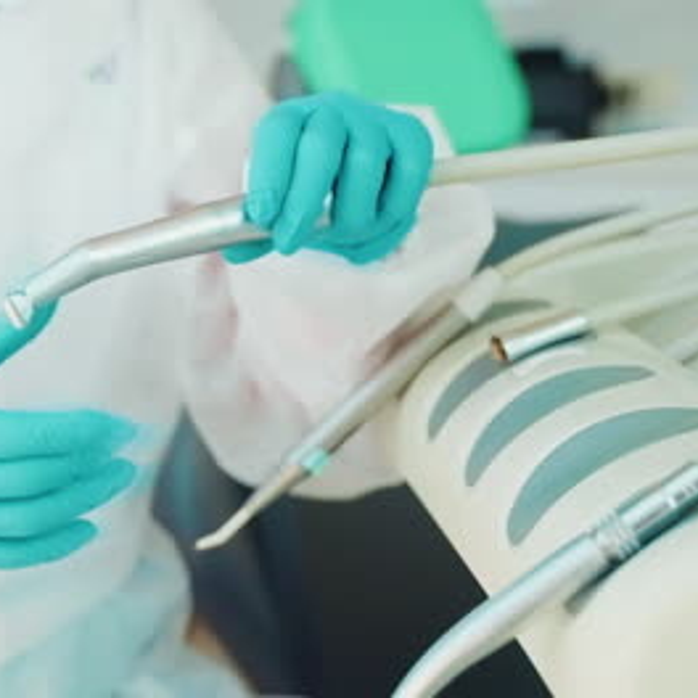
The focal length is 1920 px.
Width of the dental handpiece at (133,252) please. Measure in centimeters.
1.9 cm
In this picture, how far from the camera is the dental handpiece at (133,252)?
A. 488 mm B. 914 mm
B. 914 mm
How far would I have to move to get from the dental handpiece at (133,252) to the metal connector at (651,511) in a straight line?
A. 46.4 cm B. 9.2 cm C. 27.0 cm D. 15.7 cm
C. 27.0 cm
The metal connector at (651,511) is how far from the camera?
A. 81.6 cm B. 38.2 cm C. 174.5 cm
A. 81.6 cm
